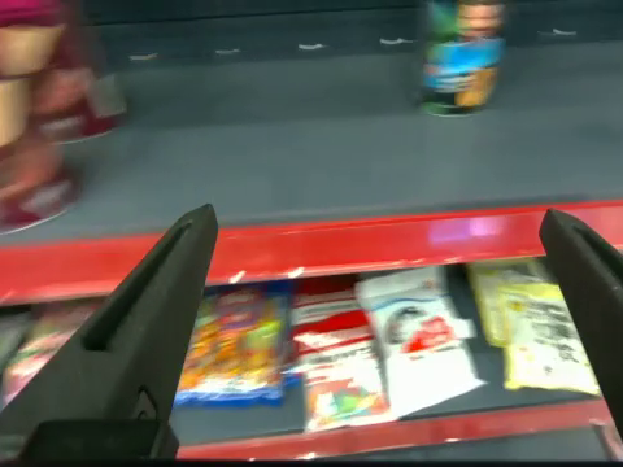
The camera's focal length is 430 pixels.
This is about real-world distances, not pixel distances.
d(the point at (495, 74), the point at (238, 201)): 33.0 cm
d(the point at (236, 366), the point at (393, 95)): 44.5 cm
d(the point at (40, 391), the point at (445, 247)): 27.5 cm
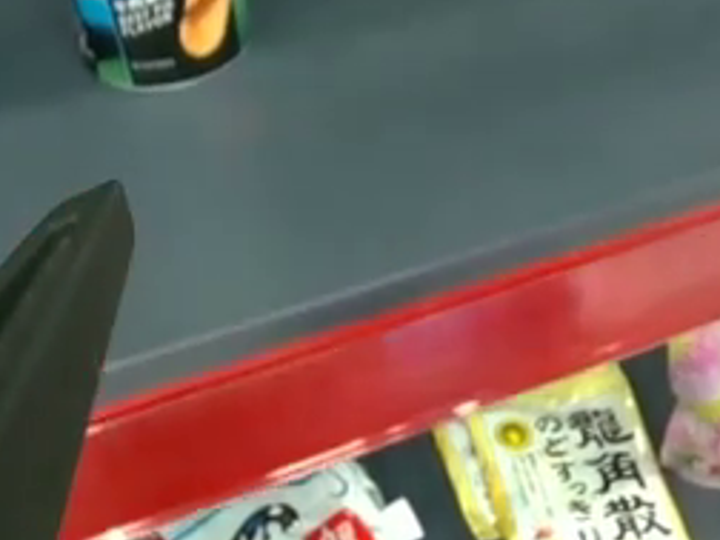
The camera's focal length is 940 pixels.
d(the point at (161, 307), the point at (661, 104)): 18.5 cm
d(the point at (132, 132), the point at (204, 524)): 36.0 cm
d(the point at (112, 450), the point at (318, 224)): 9.2 cm
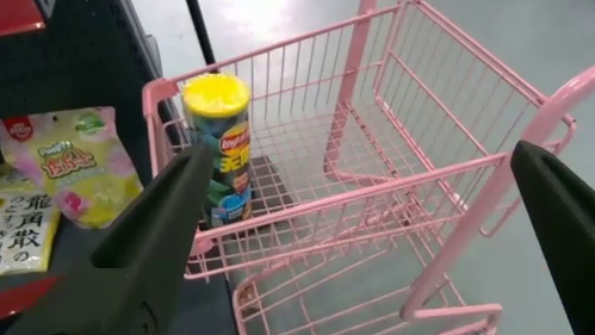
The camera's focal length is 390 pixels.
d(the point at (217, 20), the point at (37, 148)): 166.2 cm
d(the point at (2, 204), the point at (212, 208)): 44.6 cm
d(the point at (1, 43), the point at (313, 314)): 87.9 cm
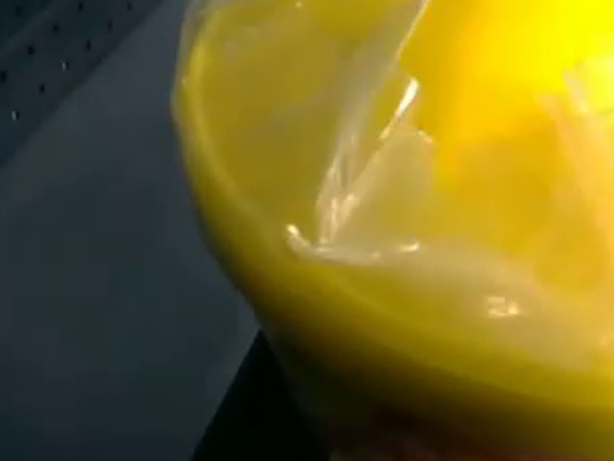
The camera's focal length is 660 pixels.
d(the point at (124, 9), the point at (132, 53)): 2.9 cm
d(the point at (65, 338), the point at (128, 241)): 6.1 cm
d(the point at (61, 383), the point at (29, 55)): 20.2 cm
